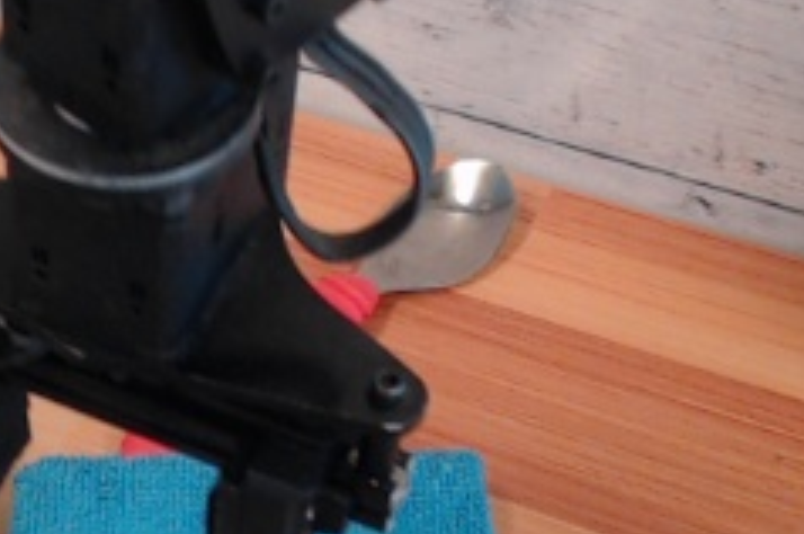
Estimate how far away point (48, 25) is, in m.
0.27
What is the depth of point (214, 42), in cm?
27.2
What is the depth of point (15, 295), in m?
0.32
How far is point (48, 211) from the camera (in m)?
0.30
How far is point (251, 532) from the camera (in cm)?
33.0
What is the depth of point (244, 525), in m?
0.33
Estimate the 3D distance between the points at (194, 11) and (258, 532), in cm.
9.5
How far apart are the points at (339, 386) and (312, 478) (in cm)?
1.6
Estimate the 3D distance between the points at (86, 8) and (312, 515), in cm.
9.5
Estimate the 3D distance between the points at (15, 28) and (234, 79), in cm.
3.1
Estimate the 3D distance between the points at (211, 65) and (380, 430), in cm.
6.5
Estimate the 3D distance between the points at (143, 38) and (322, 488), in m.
0.09
